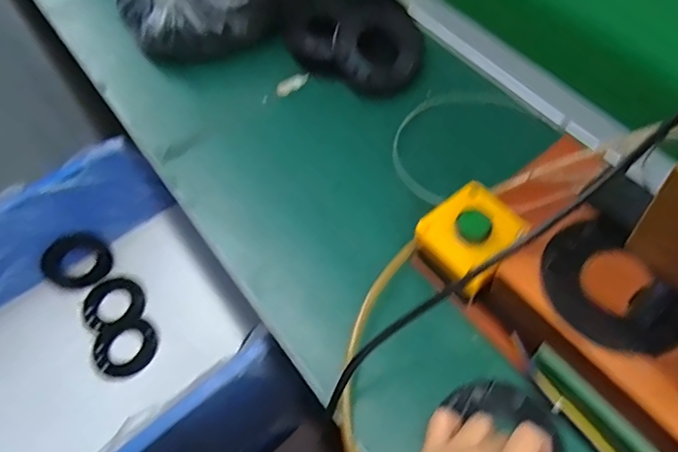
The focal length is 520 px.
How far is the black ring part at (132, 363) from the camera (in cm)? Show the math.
Endpoints: (92, 348), (157, 348)
True span ≈ 9.9 cm
Span in pixels = 157 - 92 = 65 px
Depth = focal length × true span / span in pixels = 520 × 9.9 / 65 = 79.2 cm
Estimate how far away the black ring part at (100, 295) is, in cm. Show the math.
Endpoints: (82, 313), (143, 292)
True span ≈ 10.3 cm
Span in pixels = √((143 - 82)² + (313 - 292)²) = 65 px
Depth = focal length × true span / span in pixels = 520 × 10.3 / 65 = 82.4 cm
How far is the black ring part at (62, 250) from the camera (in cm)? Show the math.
Endpoints: (39, 261), (113, 261)
True span ≈ 11.4 cm
Span in pixels = 113 - 39 = 74 px
Depth = focal length × true span / span in pixels = 520 × 11.4 / 74 = 80.1 cm
